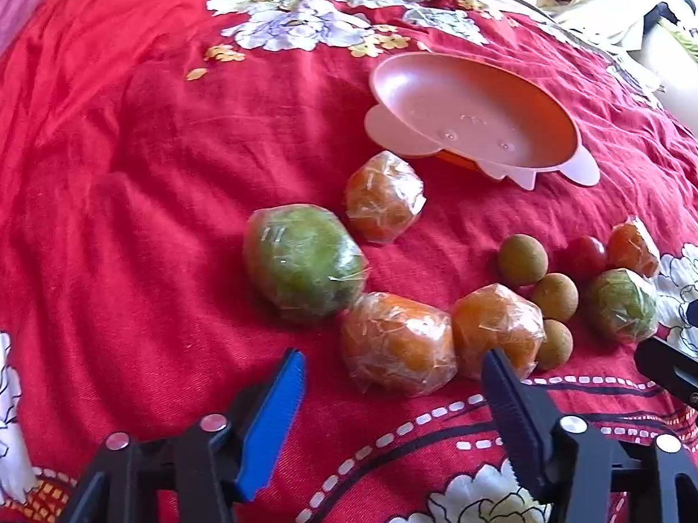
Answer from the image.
Estimate the camera's range to the red flowered bedspread at (170, 97). Round it.

The camera is 0.19 meters from the red flowered bedspread at (170, 97).

In the real world, how wide is the green fruit at (302, 258)? Round it.

It measures about 0.04 meters.

the green fruit at (302, 258) or the brown fruit at (556, 296) nearer to camera

Going with the green fruit.

Tell me how far into the scene the red tomato at (582, 260) sits, measured from the camera. Round it.

The red tomato at (582, 260) sits about 0.18 meters away.

